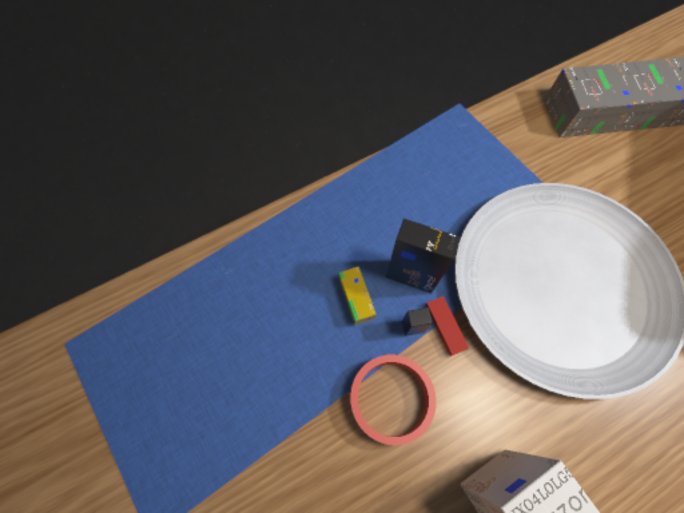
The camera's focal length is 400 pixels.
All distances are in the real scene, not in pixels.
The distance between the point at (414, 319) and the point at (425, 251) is 8 centimeters.
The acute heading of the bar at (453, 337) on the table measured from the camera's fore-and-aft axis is 19°.
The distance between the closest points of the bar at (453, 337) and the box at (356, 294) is 6 centimeters.
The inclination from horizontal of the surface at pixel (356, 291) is 0°.
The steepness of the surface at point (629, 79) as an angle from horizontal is 0°.
